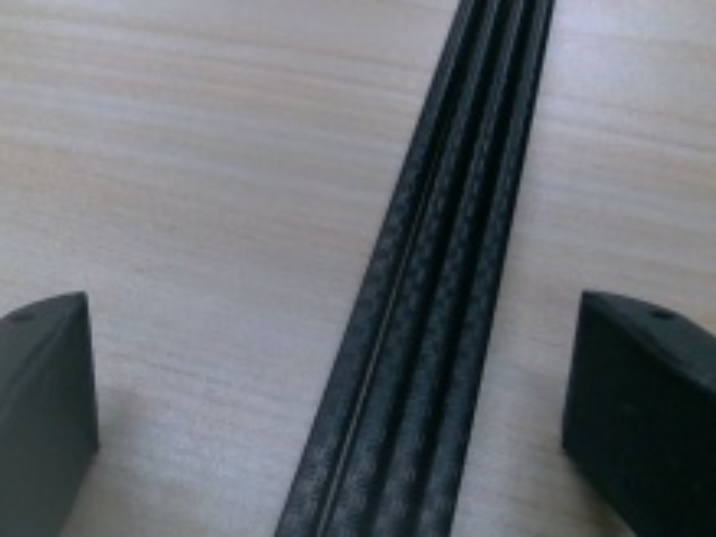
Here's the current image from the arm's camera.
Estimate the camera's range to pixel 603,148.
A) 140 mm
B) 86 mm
A
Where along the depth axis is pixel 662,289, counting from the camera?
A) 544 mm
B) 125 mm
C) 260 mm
B
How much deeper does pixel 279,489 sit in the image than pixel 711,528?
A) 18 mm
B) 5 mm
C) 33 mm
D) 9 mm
C
